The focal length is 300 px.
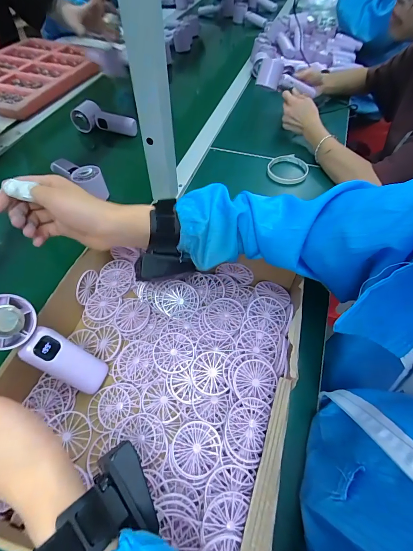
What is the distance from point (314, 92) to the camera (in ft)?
2.509

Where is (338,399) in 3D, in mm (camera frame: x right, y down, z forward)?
(118, 111, 267)

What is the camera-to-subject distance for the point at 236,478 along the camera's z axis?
0.966 feet

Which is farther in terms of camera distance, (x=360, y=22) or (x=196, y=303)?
(x=360, y=22)

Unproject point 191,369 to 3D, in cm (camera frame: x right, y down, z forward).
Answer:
(-1.8, 11.4, 36.1)

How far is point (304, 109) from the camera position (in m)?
0.672

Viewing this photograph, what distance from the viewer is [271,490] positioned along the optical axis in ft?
0.860

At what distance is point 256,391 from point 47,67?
112.9cm

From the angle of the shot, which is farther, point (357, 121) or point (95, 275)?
point (357, 121)

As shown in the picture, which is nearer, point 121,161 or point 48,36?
point 121,161

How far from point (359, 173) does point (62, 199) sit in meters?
0.535

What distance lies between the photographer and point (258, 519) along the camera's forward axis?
0.255 meters

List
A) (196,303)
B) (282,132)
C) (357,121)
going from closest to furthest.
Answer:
1. (196,303)
2. (282,132)
3. (357,121)

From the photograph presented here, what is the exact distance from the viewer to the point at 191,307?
41.6 cm

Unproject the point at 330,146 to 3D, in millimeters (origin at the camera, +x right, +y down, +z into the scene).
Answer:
(253, -263, 610)

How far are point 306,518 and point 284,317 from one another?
0.670 ft

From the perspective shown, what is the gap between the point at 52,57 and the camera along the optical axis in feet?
3.177

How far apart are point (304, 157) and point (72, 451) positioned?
26.49 inches

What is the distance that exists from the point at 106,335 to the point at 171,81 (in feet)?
3.829

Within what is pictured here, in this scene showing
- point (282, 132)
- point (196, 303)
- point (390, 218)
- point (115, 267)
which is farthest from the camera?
point (282, 132)

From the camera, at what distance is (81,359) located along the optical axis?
35.5 centimetres

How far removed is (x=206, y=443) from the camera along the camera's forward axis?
318 mm

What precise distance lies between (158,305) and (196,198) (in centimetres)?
15.9
